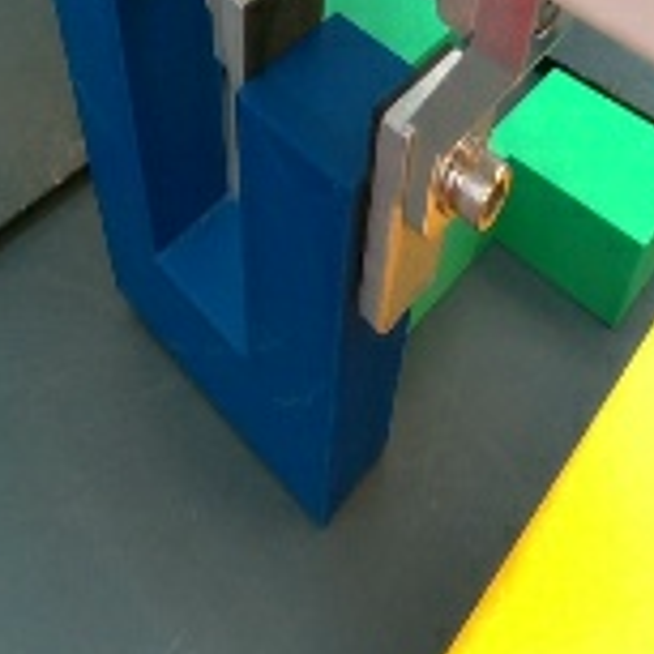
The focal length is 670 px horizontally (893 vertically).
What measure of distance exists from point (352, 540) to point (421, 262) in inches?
3.11

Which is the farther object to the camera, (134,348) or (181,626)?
(134,348)

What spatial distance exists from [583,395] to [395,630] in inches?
3.50

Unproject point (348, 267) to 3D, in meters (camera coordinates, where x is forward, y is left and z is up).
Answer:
(0.140, -0.004, 0.009)

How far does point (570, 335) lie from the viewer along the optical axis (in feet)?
0.772

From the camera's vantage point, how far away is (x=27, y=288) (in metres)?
0.244

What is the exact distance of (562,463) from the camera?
0.687ft

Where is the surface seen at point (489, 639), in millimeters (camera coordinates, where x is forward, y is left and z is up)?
(143, -35, -50)

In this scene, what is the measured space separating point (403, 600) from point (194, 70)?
126 millimetres

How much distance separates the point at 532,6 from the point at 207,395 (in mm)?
145

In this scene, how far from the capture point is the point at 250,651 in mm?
178

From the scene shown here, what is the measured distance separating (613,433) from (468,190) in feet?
0.259

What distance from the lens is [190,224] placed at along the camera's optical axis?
0.212m

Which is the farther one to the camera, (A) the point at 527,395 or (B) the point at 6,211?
(B) the point at 6,211

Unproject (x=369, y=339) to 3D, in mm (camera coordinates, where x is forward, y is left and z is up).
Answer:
(169, -10, -3)

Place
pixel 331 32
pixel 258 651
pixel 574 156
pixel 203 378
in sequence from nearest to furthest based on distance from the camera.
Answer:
pixel 331 32 < pixel 258 651 < pixel 203 378 < pixel 574 156

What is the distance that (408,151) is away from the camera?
0.381 ft

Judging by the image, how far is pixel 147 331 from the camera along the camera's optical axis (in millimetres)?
234

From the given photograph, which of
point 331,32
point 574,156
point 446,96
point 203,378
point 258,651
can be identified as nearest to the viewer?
point 446,96

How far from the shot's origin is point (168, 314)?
0.216m

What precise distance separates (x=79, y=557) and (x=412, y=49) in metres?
0.188

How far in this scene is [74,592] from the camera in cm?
18.5

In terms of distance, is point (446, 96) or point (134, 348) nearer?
point (446, 96)
